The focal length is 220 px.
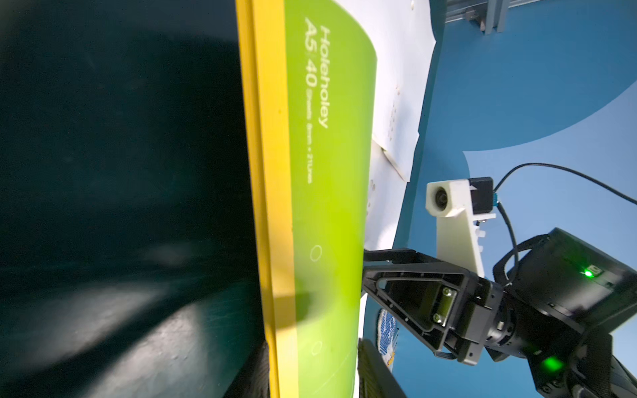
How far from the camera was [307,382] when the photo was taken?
0.311 ft

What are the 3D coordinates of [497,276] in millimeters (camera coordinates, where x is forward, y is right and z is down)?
(230, 185, 76)

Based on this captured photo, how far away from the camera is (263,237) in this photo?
0.076m

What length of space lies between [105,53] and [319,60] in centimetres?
5.9

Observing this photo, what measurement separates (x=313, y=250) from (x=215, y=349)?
0.074 metres

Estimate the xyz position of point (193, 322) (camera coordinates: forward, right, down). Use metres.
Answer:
(0.094, -0.054, 0.050)

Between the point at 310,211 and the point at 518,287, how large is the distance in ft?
0.794

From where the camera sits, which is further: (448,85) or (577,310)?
(448,85)

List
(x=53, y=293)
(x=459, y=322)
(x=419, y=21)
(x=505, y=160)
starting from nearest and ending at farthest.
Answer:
1. (x=53, y=293)
2. (x=459, y=322)
3. (x=419, y=21)
4. (x=505, y=160)

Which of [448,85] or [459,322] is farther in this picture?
[448,85]

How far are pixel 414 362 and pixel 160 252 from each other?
72.3 cm

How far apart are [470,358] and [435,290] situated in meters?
0.052

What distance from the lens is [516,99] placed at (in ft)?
1.453

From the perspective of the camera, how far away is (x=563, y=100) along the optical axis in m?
0.413

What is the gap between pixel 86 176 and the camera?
62 millimetres

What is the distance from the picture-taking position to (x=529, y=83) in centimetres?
43.2

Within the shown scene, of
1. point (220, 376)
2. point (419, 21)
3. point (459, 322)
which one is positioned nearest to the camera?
point (220, 376)

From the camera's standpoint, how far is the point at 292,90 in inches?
2.55

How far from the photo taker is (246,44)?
6.1 centimetres

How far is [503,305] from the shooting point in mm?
200

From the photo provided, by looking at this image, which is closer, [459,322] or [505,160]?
[459,322]

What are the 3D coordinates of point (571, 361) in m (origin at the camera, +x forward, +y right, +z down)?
(0.181, 0.210, 0.125)

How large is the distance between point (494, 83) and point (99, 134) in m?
0.597
